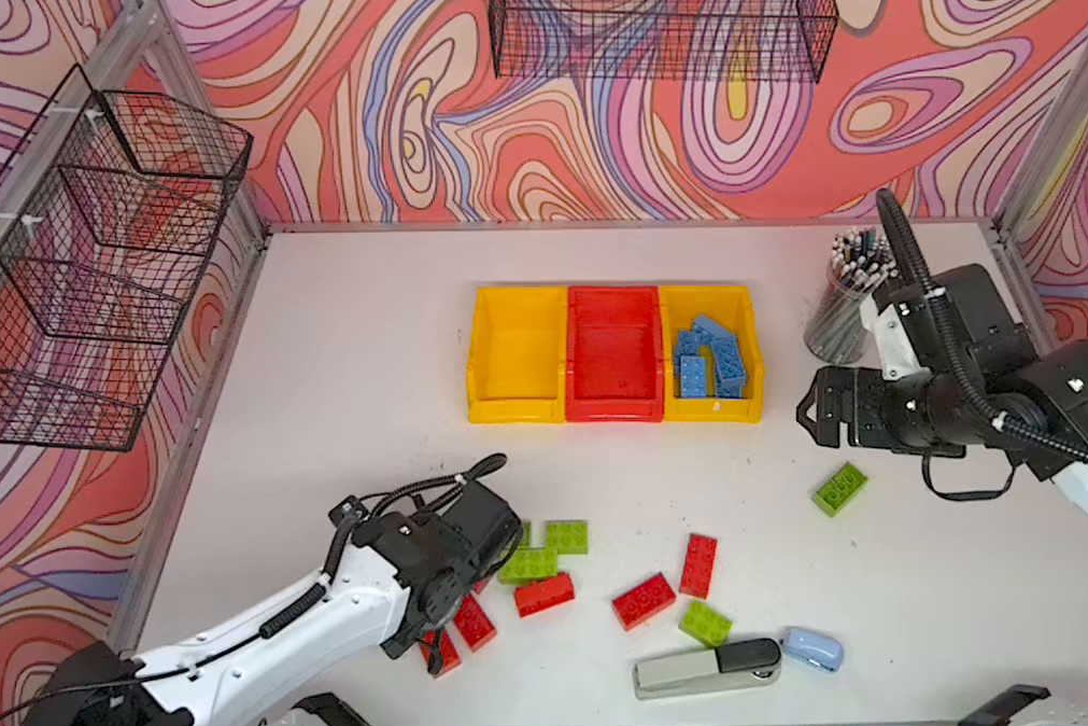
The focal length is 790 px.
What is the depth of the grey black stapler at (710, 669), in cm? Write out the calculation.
True size ≈ 15.4 cm
Opposite edges: (634, 683), (785, 655)
Size in pixels = √((785 − 634)² + (683 − 655)²) = 154 px
Distance from the camera = focal length × true size / size in pixels = 790 × 15.4 / 154 = 79.0 cm
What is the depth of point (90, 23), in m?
0.888
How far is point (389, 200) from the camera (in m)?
1.256
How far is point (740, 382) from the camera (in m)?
1.005
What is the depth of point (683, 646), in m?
0.836
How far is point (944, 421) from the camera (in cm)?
57.5
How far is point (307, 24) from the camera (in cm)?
102.8
